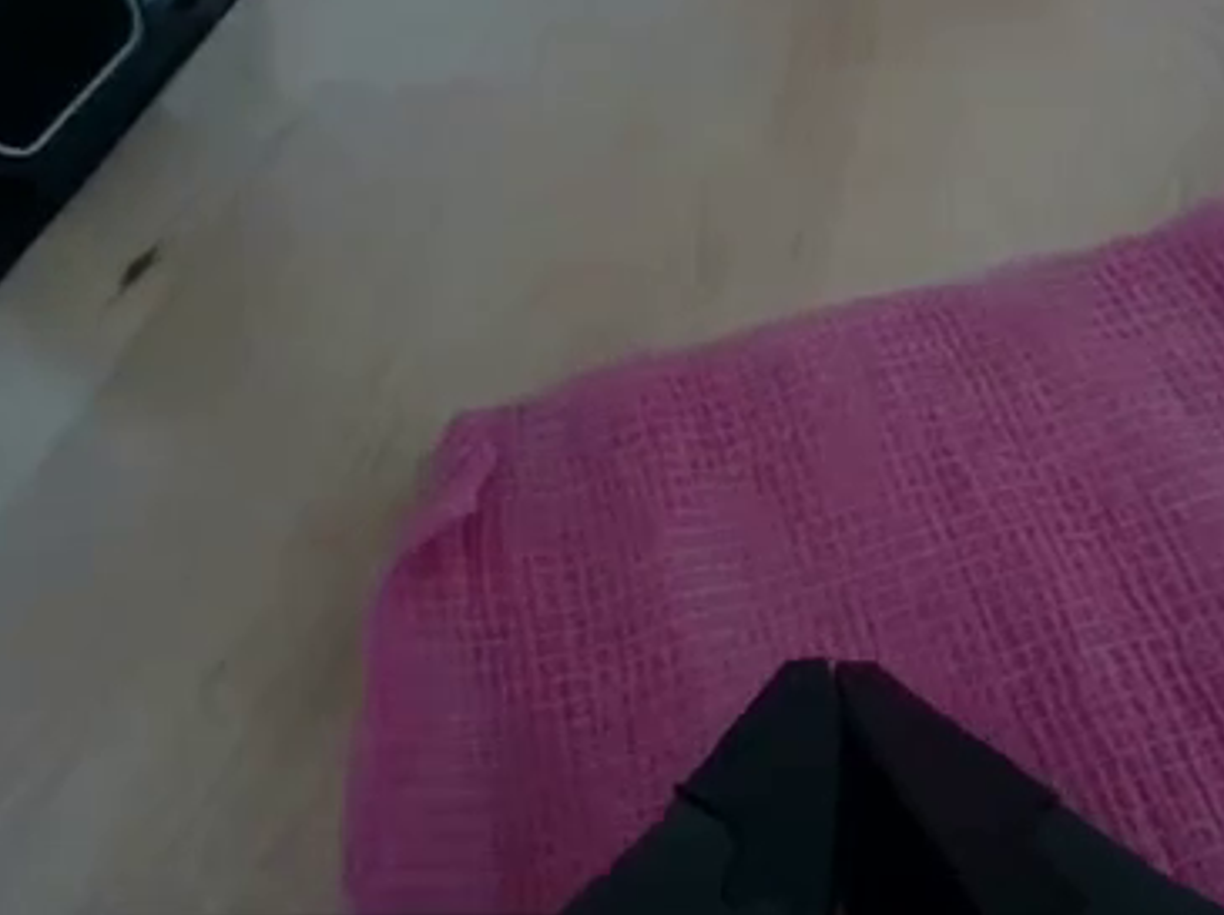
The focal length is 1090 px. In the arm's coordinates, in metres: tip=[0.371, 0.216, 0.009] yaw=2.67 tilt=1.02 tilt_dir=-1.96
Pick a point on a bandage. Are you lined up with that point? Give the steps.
Bandage: pixel (799, 594)
Where the gripper would land if it went straight down: (836, 743)
Gap right in the image ≈ -0.003 m
Gap up in the image ≈ 0.017 m
Image right, in the arm's axes = (cos(yaw), sin(yaw)) = (cos(2.67), sin(2.67)) = (-0.891, 0.454)
Image up, in the arm's axes = (-sin(yaw), cos(yaw)) = (-0.454, -0.891)
Move = gap right * image right + gap up * image up = -0.003 * (-0.891, 0.454) + 0.017 * (-0.454, -0.891) = (-0.005, -0.017) m
Goal = tip + move = (0.371, 0.216) + (-0.005, -0.017) = (0.366, 0.199) m
Length of the move = sqrt((-0.005)^2 + (-0.017)^2) = 0.018 m
Lined up (within 0.02 m)? 0.018 < 0.02, so yes
